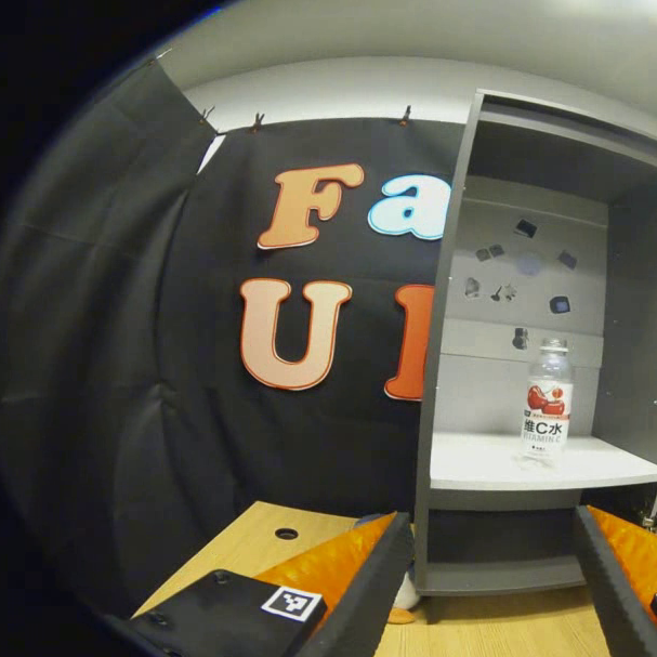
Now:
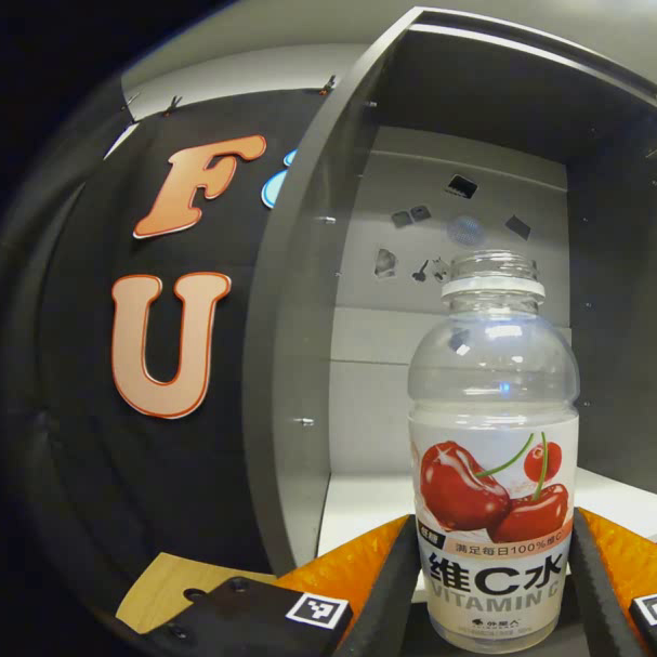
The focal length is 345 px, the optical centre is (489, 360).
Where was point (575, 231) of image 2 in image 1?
[610, 261]
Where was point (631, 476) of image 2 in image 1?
[628, 445]
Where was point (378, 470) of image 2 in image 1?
[464, 429]
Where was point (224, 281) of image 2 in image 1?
[346, 289]
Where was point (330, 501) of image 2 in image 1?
[433, 448]
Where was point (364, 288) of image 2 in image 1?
[459, 305]
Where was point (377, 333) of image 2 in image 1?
[467, 336]
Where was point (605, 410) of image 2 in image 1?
[618, 398]
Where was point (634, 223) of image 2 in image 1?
[648, 264]
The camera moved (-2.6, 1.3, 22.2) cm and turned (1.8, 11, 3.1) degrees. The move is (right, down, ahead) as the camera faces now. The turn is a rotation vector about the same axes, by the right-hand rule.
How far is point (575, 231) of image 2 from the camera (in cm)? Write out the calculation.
In image 1: (610, 261)
Lens distortion: too large to triangulate
Estimated depth: about 54.3 cm
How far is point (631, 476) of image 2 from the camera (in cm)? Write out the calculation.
In image 1: (628, 445)
Lens distortion: too large to triangulate
Estimated depth: about 38.5 cm
